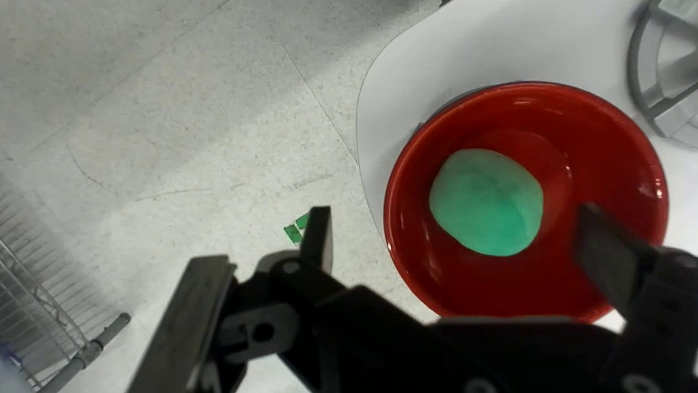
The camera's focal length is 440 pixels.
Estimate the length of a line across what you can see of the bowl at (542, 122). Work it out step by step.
Real size ≈ 15.0 cm
Opposite edges: (385, 194), (668, 206)
Size in pixels = √((668 − 385)² + (206 − 194)²) = 283 px
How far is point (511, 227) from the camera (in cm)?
24.3
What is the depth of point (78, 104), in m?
0.836
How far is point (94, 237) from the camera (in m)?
0.915
